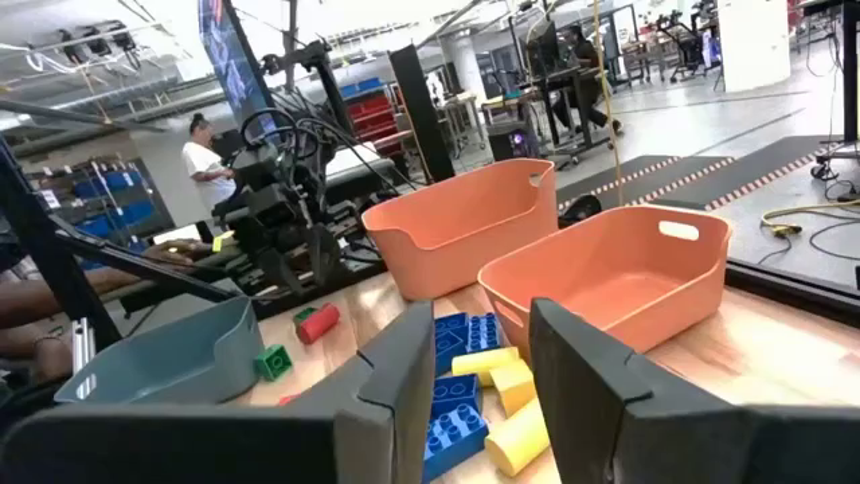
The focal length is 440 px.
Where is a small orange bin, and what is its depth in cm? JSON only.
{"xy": [612, 274], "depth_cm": 48.3}
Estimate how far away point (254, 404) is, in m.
0.463
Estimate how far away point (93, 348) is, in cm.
62.4
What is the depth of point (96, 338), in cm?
66.4
